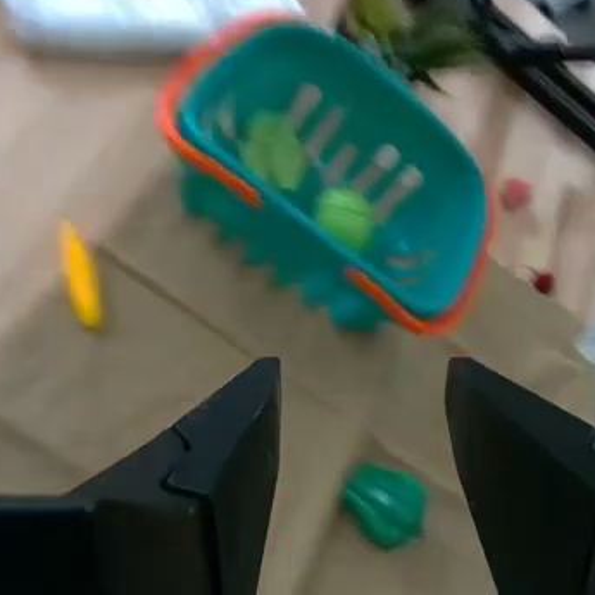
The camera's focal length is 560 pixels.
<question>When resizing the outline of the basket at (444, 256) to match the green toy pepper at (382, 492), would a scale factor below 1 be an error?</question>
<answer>No.</answer>
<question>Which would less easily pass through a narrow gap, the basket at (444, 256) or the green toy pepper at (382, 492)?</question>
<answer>The basket.</answer>
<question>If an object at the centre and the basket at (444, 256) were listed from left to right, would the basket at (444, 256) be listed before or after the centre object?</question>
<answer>After.</answer>
